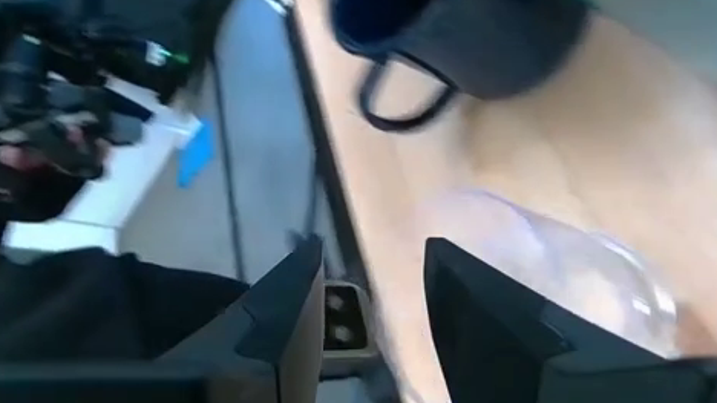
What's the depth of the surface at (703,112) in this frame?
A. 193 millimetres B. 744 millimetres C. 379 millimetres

A. 193 millimetres

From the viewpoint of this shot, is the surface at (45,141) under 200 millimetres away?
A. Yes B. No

B. No

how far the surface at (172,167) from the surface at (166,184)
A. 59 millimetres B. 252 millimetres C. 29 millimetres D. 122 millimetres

D. 122 millimetres

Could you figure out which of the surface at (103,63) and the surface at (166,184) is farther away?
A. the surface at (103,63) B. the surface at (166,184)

B. the surface at (166,184)

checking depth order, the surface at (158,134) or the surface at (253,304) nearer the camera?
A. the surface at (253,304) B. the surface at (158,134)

A. the surface at (253,304)

